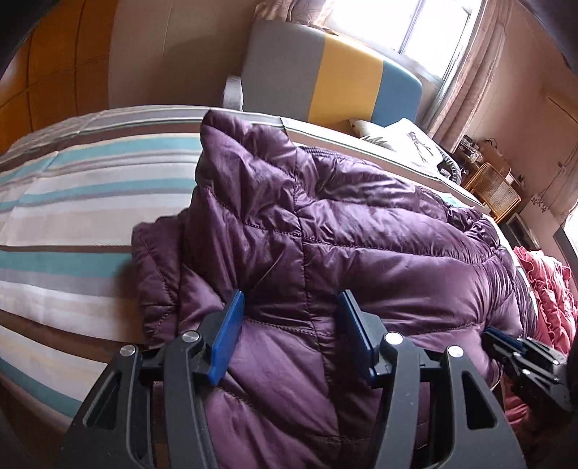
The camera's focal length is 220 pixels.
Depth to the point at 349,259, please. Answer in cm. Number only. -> 11.8
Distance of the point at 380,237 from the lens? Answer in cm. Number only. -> 12.8
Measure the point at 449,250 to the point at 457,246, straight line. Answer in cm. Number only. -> 1.5
